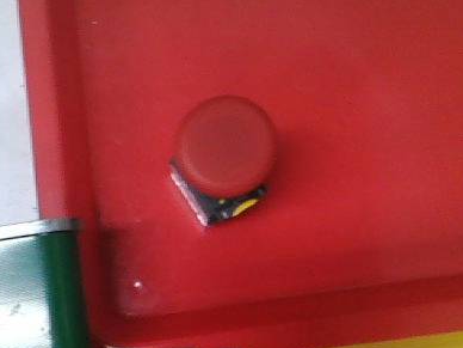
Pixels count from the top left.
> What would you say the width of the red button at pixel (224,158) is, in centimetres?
I'd estimate 4 centimetres.
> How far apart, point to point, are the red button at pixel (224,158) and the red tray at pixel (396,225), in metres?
0.12 metres or so.
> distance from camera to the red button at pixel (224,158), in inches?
Approximately 9 inches.
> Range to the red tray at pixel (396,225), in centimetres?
Roughly 29 centimetres.
